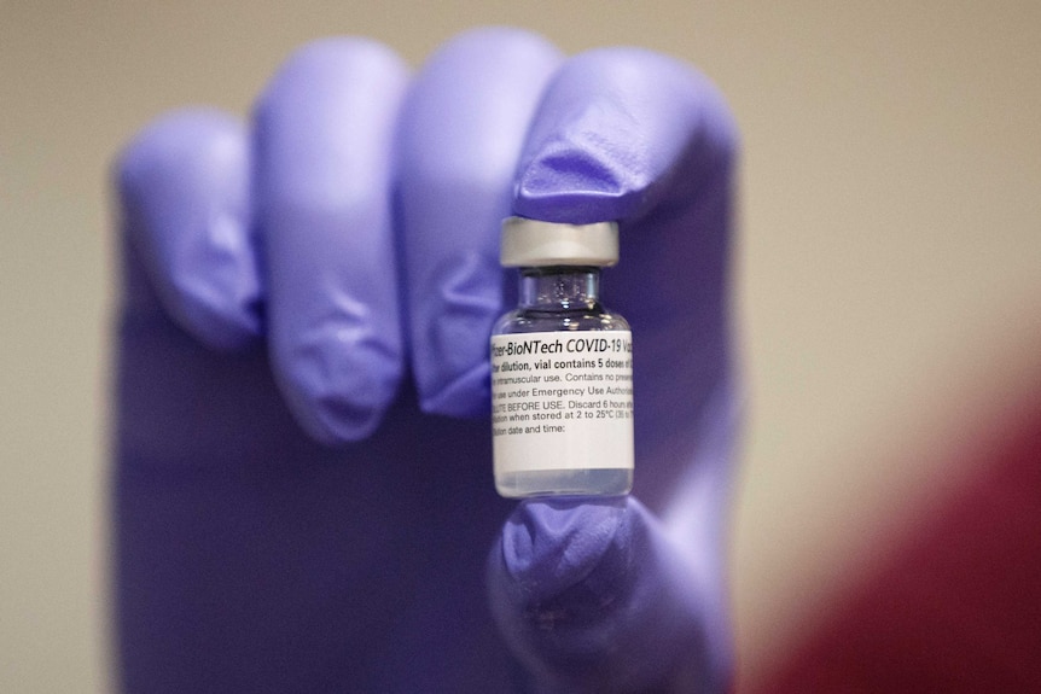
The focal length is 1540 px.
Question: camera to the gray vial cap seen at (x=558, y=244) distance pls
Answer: 18 cm

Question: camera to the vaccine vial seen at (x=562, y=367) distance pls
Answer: 18 cm

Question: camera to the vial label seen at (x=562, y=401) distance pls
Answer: 18 cm

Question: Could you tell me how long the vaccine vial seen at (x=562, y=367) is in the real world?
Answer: 3 cm

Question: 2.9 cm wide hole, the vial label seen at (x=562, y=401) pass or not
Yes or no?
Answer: Yes

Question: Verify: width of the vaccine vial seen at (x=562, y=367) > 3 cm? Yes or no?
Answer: No

